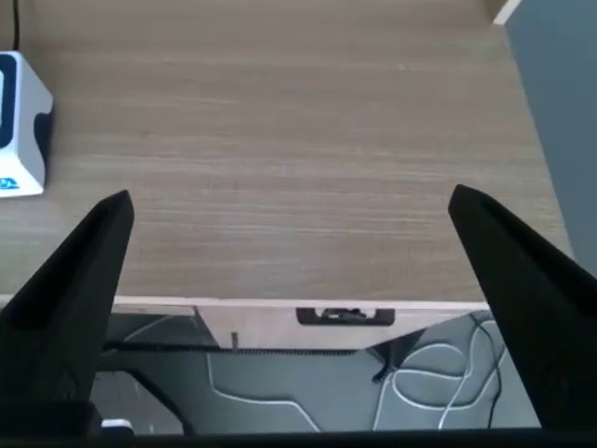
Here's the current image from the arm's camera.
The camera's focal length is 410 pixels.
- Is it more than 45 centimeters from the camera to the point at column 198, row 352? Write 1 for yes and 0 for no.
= 1
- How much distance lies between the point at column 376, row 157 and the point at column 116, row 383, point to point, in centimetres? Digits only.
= 80.7
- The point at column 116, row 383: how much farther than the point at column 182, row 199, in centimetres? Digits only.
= 51.4
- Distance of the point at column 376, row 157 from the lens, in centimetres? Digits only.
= 43.0
